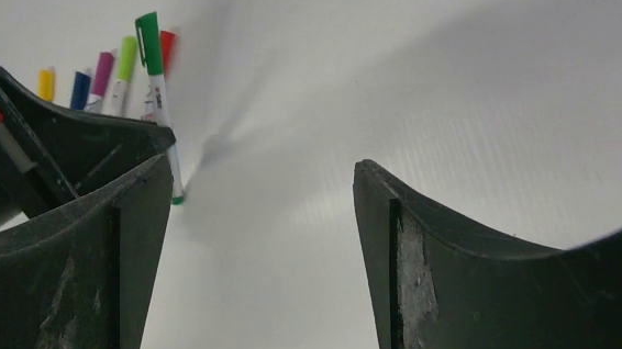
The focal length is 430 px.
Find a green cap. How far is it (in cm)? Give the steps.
Location: (129, 49)
Edges: (122, 80), (131, 37)
Apparent size = sqrt((131 - 122)^2 + (80 - 37)^2) = 44 px
Actual size: about 4.1 cm
Distance from the camera = focal length * actual size / apparent size = 430 * 4.1 / 44 = 40.1 cm
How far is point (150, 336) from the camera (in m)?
0.308
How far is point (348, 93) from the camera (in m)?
0.283
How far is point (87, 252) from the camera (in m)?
0.082
